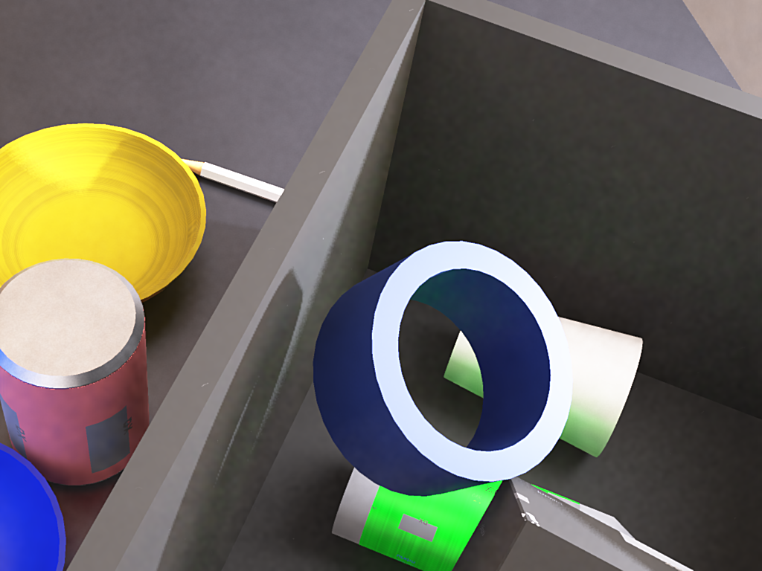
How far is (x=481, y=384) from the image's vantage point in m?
0.649

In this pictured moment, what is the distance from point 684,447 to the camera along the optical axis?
689mm

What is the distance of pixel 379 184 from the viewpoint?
0.640 m

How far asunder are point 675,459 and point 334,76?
1.155ft

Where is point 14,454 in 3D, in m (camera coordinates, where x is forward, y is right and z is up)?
(0.595, -0.185, -0.085)

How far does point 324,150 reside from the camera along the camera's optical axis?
493mm

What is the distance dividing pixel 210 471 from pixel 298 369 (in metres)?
0.140

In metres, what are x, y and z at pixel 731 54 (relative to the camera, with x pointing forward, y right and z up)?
(1.902, 0.566, 0.373)

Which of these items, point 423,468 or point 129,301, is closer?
point 423,468

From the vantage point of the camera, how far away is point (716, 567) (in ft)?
2.122

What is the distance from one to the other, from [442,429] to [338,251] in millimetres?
143

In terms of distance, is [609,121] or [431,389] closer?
[609,121]

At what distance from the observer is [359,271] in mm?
696

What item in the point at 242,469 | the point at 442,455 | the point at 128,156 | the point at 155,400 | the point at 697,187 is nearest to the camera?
the point at 442,455

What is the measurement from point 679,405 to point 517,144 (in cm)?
20.5

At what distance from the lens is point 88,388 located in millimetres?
547

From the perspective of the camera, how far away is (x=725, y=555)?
65.2 cm

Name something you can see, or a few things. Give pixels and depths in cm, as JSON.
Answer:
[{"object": "bowl", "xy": [99, 204], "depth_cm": 73.1}, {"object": "can", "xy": [73, 369], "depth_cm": 54.2}]
